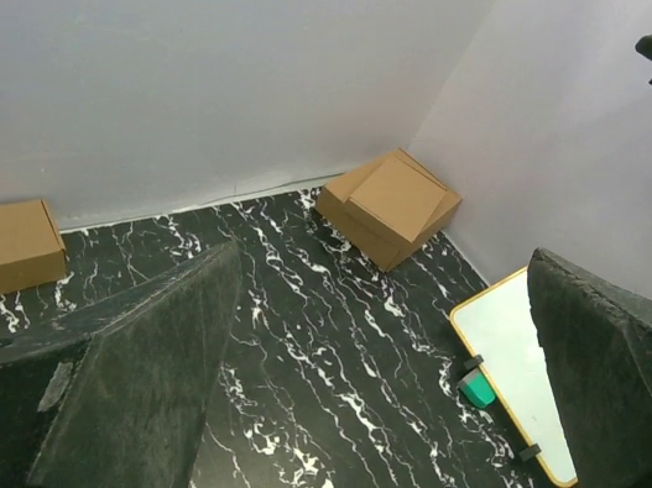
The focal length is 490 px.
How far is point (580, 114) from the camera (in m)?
0.83
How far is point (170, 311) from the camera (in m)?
0.10
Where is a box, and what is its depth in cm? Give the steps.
Location: (31, 244)
Opposite edges: (32, 201), (32, 286)
Size in pixels = 286 - 201 = 85 px
Actual size: about 10.8 cm
Depth = focal length * actual size / size in pixels = 490 * 10.8 / 85 = 62.3 cm
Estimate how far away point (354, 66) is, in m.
0.84
